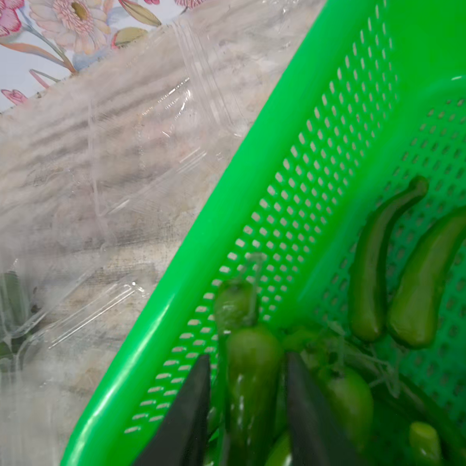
Operator: If the camera rolled a half turn around its lens axis, which side of the image would the small green peppers seen at 419,274 be on, right or left?
Robot: Left
Operator: Suppose a fan blew on the leftover peppers seen at 4,298 from the side that faces the centre of the picture. Which way would it get pushed, right or left?
Robot: Left
Operator: Sliding the small green peppers seen at 419,274 away from the leftover peppers seen at 4,298? Push it left or right, as the camera sees it?
Robot: Right
